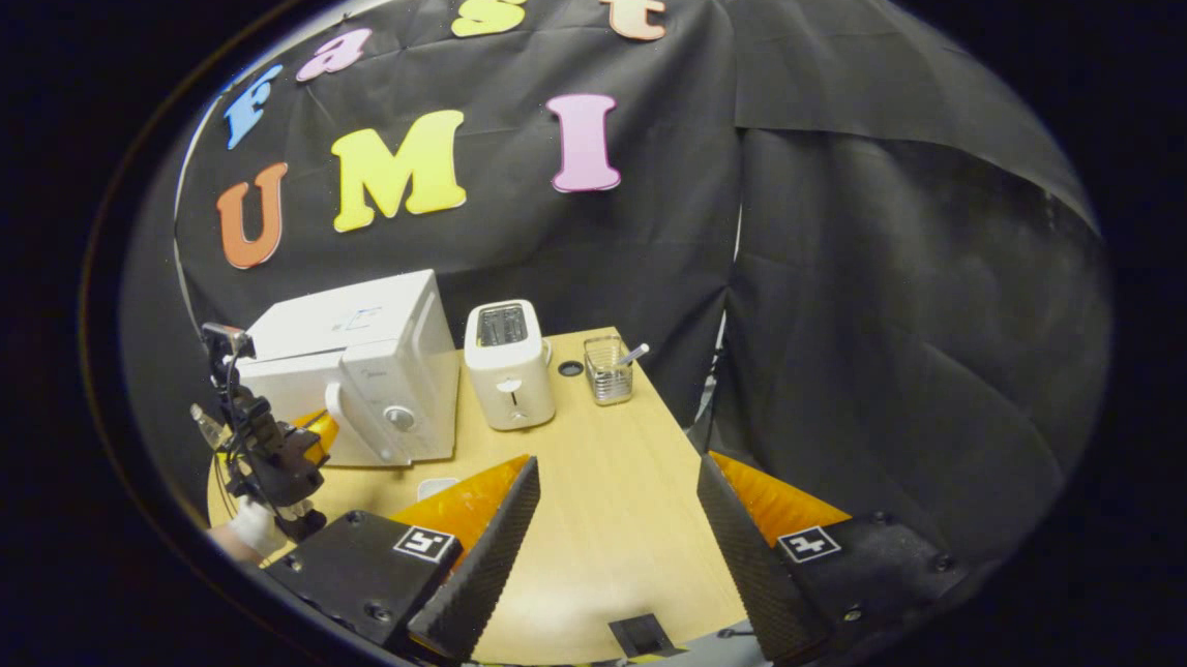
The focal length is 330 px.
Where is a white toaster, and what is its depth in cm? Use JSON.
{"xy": [506, 368], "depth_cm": 48.4}
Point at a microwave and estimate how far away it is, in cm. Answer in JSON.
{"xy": [357, 368], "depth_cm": 32.6}
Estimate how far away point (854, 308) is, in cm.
55.5
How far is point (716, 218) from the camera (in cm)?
86.3
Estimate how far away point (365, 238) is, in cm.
65.4
